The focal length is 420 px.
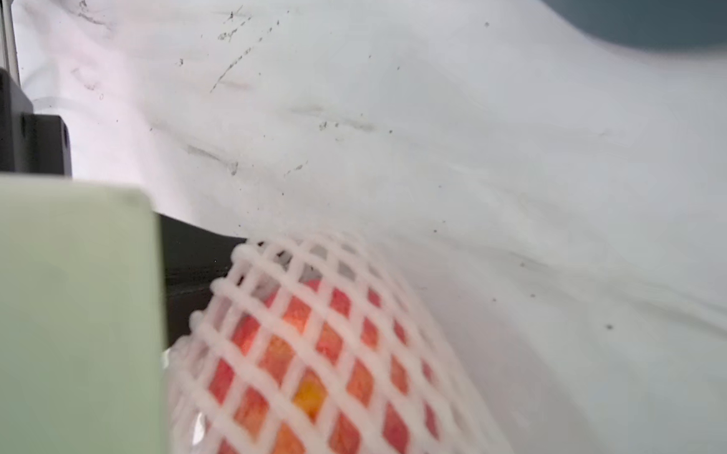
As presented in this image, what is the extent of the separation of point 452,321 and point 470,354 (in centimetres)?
1.0

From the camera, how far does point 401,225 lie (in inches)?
5.79

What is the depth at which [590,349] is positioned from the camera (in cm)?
11.6

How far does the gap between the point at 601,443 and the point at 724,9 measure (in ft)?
0.334

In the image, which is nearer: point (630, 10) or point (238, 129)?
point (630, 10)

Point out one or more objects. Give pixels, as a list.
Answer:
- stretched white diamond-mesh foam net [357,317]

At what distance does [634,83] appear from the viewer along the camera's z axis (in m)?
0.126

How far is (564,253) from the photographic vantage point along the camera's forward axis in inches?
4.86

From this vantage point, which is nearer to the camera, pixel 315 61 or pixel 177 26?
pixel 315 61

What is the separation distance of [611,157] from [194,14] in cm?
22.2

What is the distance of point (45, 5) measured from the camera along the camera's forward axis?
0.375 m

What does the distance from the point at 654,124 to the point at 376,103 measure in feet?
0.272

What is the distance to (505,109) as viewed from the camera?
0.461 ft

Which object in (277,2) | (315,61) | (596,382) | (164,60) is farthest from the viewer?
(164,60)

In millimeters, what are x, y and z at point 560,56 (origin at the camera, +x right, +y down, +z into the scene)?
(55, -45, 137)

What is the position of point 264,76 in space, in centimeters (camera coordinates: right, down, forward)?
(-4.8, -6.6, 19.8)

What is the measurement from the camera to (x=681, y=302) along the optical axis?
4.36 inches

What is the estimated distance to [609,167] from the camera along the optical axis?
124 millimetres
